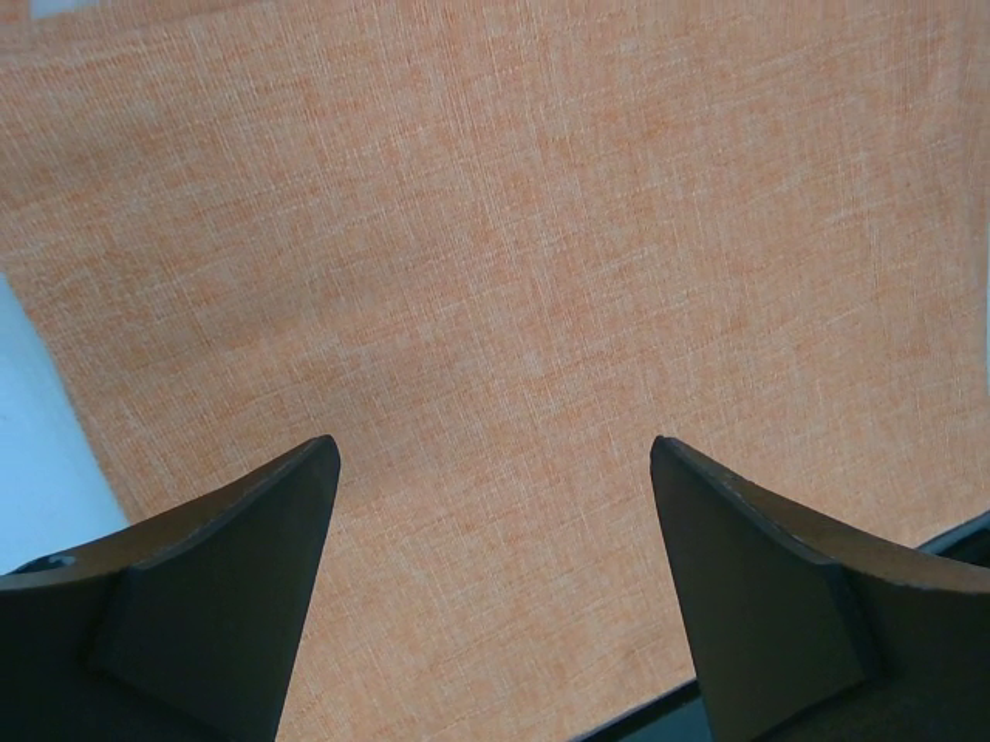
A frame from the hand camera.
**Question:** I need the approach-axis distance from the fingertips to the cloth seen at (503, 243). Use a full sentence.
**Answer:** Only counting the approach direction, the cloth seen at (503, 243) is forward of the fingertip plane by 5.2 in.

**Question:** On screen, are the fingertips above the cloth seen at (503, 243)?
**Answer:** No.

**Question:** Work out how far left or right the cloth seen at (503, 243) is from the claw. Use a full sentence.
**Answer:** The side-to-side move that centers the gripper on the cloth seen at (503, 243) is 0.1 in to the right.

